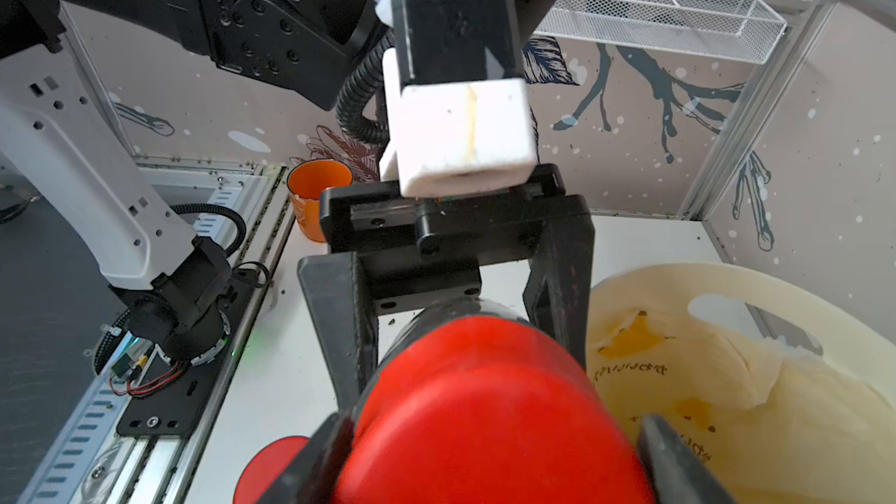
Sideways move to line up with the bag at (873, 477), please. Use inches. right: 9.5
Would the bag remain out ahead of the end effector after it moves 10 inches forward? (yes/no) no
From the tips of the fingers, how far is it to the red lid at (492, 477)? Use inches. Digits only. 0.9
